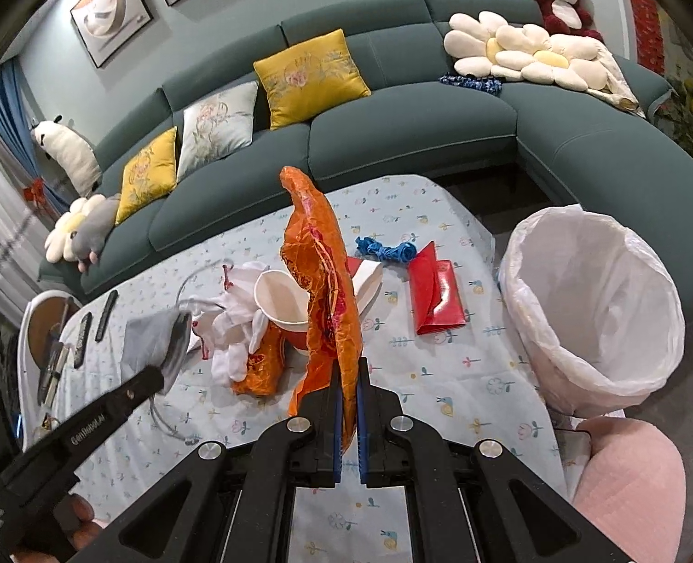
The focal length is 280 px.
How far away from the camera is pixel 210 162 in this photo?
102.1 centimetres

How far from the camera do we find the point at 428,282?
0.280m

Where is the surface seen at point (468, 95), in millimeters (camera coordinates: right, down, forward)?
(412, -644, 764)

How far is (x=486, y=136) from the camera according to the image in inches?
28.81

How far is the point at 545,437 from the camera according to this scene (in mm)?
175

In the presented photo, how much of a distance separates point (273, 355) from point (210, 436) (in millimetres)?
131

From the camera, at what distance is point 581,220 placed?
0.284 meters

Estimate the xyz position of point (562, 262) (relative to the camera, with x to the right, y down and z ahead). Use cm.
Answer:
(32.5, -3.5, 34.2)

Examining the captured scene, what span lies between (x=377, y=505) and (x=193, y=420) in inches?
9.68

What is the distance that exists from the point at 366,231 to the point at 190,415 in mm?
351

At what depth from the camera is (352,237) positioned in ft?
1.341

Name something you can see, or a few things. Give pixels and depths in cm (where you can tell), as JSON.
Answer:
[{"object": "pink cushion", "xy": [625, 486]}, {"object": "orange plastic wrapper", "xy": [326, 284], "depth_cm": 12.3}, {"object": "green sofa", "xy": [395, 127], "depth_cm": 76.4}, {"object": "blue cord", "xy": [385, 252]}, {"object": "white bag", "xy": [592, 302], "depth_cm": 33.1}, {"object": "red paper cup", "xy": [284, 307], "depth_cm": 26.8}]

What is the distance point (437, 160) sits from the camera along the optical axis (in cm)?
80.1

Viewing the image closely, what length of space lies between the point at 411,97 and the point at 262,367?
97.8 centimetres

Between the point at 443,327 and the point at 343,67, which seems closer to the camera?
the point at 443,327

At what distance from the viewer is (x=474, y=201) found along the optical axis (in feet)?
3.327

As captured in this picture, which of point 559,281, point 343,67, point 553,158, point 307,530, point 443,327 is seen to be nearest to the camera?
point 307,530

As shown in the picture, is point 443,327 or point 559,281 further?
point 559,281
